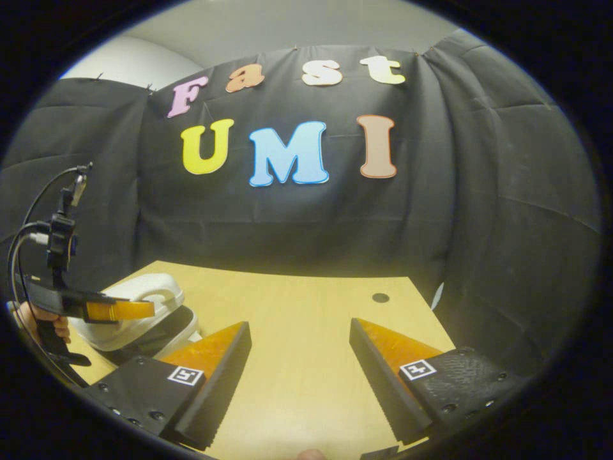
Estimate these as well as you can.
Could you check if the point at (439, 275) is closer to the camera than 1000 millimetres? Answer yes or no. yes
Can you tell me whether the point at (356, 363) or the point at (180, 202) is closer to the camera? the point at (356, 363)
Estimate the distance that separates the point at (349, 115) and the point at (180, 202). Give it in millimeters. 887 millimetres
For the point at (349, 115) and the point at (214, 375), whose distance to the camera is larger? the point at (349, 115)
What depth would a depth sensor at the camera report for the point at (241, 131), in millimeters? 748 millimetres
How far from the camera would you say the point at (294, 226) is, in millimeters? 789 millimetres
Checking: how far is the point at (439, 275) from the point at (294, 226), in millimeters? 648 millimetres
